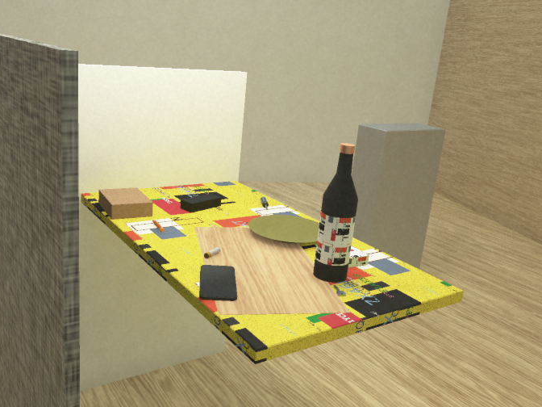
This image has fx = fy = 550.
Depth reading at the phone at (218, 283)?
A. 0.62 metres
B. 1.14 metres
B.
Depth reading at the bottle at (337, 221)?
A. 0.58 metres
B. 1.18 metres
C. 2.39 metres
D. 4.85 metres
B.
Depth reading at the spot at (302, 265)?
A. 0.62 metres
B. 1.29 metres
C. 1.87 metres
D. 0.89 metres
B.
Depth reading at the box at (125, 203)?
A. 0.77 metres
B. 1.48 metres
B.
